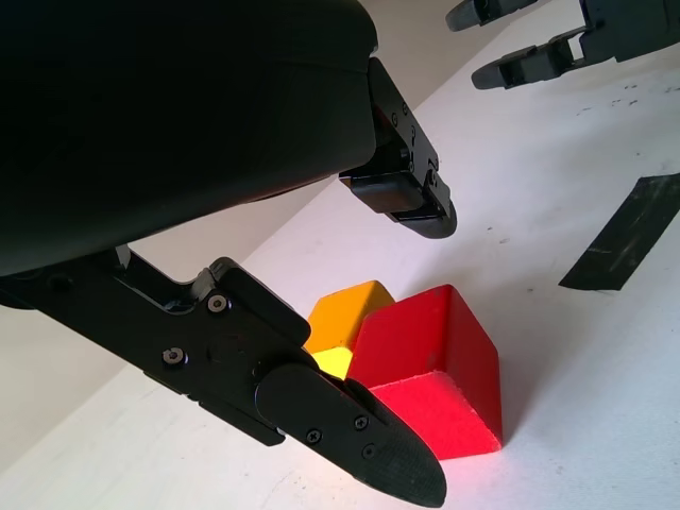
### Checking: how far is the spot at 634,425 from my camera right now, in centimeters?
14.1 cm

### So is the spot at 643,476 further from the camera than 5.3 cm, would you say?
yes

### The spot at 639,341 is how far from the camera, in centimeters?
15.7 cm

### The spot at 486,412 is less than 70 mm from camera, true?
no

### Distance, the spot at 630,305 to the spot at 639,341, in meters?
0.016 m

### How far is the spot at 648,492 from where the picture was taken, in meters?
0.129 m

